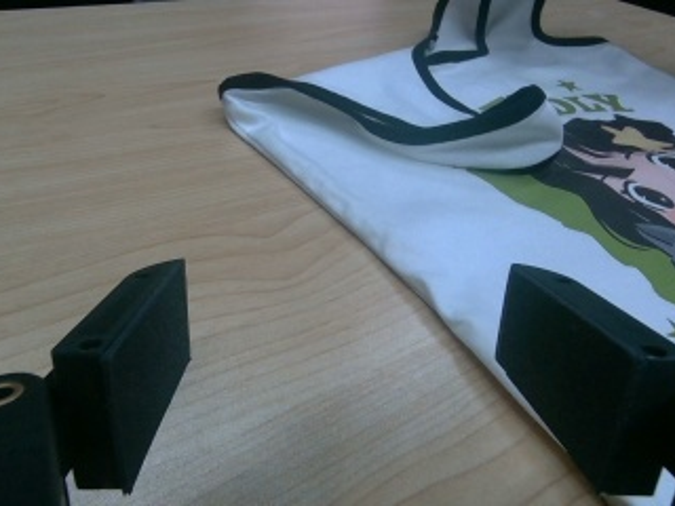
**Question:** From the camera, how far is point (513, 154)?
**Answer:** 0.237 m

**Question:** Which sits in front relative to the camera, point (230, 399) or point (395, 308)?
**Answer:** point (230, 399)

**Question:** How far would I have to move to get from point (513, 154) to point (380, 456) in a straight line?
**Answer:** 0.171 m

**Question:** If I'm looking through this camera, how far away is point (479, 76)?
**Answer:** 0.339 m

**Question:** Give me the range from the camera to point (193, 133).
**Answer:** 0.243 m

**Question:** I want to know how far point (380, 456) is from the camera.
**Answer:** 0.125 m

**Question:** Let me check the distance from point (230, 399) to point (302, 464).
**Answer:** 0.028 m

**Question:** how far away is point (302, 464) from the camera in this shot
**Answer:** 0.121 m

